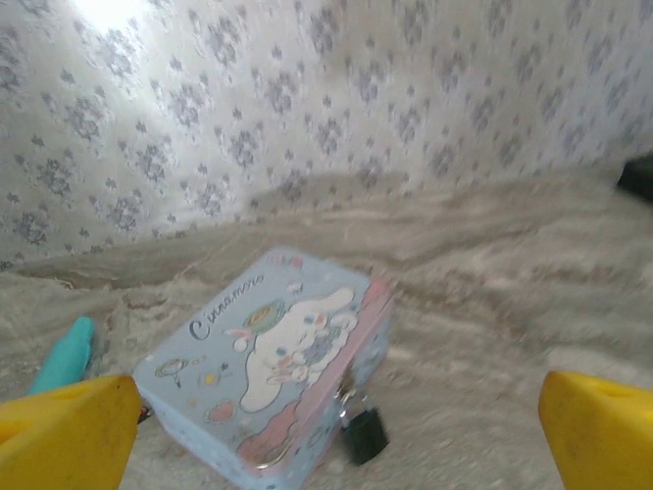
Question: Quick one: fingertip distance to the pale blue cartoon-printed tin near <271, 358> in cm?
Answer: I'd put it at 20 cm.

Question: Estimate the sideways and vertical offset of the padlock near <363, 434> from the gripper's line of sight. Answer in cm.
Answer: Jog 2 cm right and 18 cm down.

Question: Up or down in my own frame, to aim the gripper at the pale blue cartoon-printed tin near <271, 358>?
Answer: Move the gripper down.

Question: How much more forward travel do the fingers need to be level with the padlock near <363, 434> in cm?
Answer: Roughly 13 cm.

